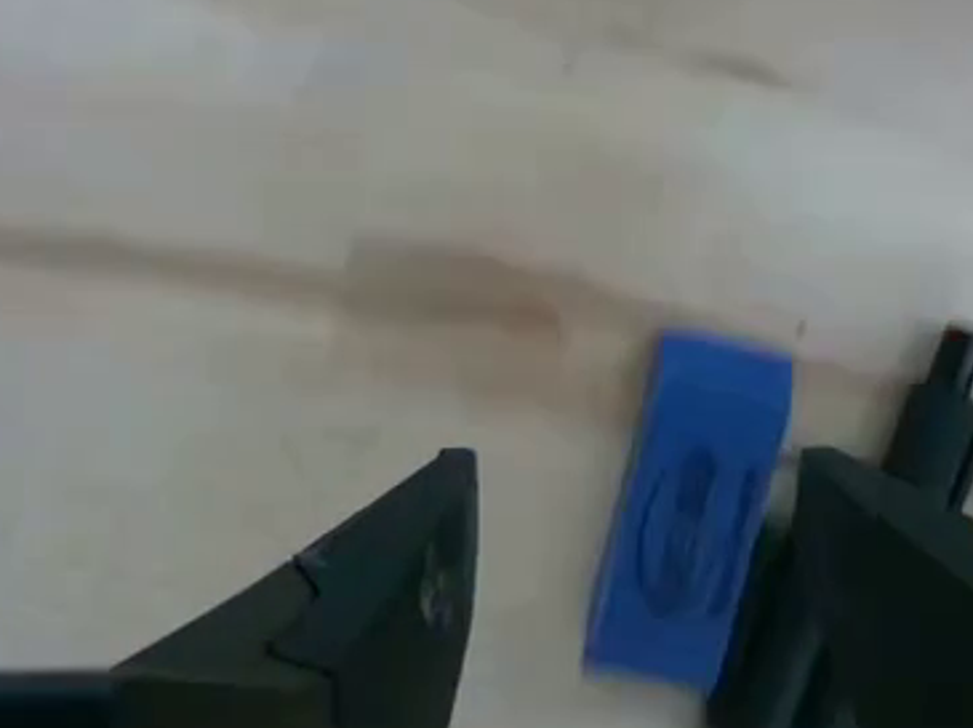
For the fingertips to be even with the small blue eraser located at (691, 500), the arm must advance 1.8 cm.
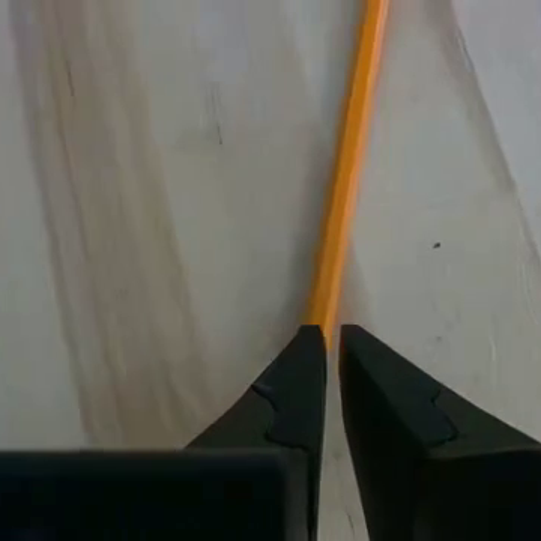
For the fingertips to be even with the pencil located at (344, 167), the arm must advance 2.8 cm.
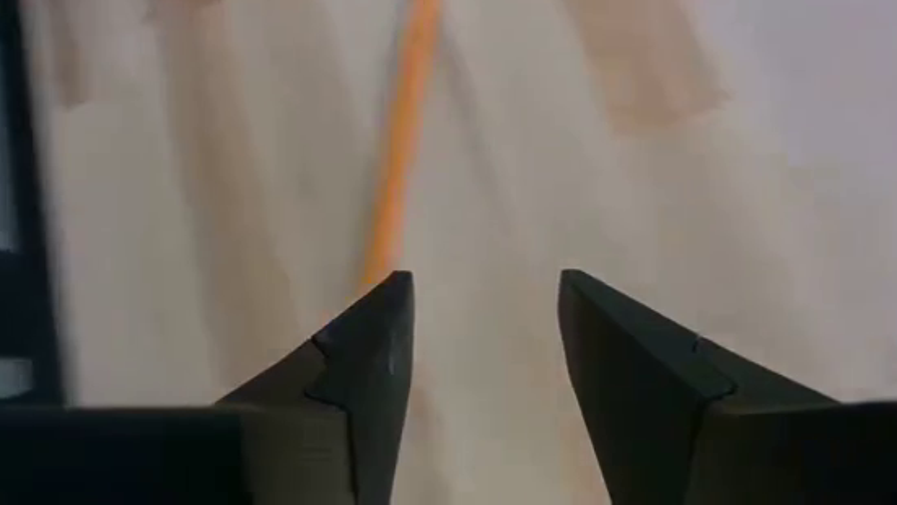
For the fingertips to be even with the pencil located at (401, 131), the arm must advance 10.5 cm.
